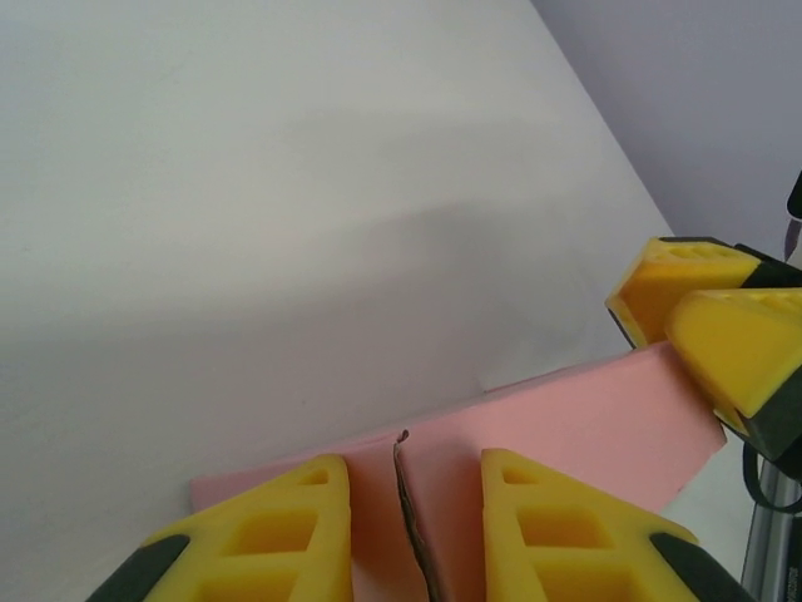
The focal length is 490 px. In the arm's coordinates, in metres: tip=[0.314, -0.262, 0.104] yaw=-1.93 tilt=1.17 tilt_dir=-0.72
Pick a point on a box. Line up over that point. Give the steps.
Box: at (564, 420)
Going straight down, the gripper lands at: (226, 533)
Offset right in the image ≈ 0.033 m
Offset up in the image ≈ 0.015 m
Image right, in the arm's axes = (cos(yaw), sin(yaw)) = (cos(-1.93), sin(-1.93)) = (-0.352, -0.936)
Image up, in the arm's axes = (-sin(yaw), cos(yaw)) = (0.936, -0.352)
Move = offset right · image right + offset up · image up = 0.033 · (-0.352, -0.936) + 0.015 · (0.936, -0.352) = (0.002, -0.036) m
New position = tip + move = (0.314, -0.262) + (0.002, -0.036) = (0.316, -0.298) m
Length of the move = √(0.002² + (-0.036)²) = 0.036 m
Lined up already (within 0.02 m)? 0.036 ≥ 0.02, so no
